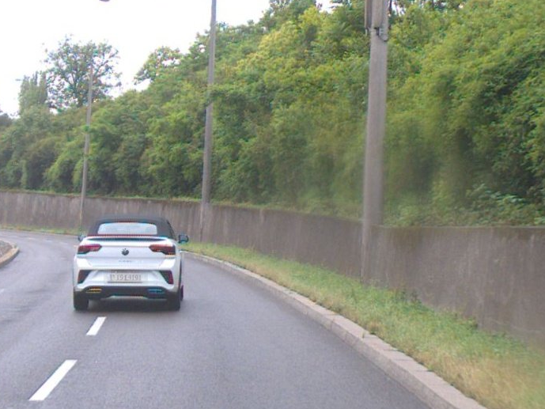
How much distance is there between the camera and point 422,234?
19.7m

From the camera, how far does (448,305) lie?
17.1 m

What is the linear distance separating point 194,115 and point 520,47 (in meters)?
49.2

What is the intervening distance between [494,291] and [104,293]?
23.2 feet

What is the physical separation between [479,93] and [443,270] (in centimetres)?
240

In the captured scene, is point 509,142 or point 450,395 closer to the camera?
point 450,395

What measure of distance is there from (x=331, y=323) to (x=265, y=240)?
23.0 metres

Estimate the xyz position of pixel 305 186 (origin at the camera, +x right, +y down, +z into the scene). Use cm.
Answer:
(108, -56, 4163)

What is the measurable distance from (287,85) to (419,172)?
22145 mm

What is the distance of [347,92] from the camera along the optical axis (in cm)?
3889

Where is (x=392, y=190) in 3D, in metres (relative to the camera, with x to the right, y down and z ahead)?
(2.49, -0.27, 26.47)

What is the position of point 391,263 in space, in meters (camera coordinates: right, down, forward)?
(2.06, 0.98, 22.18)

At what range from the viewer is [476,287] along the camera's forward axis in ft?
52.4

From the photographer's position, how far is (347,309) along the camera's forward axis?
1860 cm

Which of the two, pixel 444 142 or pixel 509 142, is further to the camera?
pixel 444 142

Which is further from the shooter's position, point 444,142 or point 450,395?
point 444,142

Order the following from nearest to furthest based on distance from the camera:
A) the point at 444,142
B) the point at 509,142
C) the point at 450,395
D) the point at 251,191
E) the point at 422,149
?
the point at 450,395 → the point at 509,142 → the point at 444,142 → the point at 422,149 → the point at 251,191

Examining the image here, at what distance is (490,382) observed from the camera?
10059mm

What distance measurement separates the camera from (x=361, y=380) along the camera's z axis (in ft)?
39.2

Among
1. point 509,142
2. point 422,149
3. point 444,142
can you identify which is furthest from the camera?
point 422,149

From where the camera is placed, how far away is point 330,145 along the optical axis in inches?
1468

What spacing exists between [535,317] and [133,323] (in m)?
6.66

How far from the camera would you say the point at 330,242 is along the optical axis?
2941 centimetres
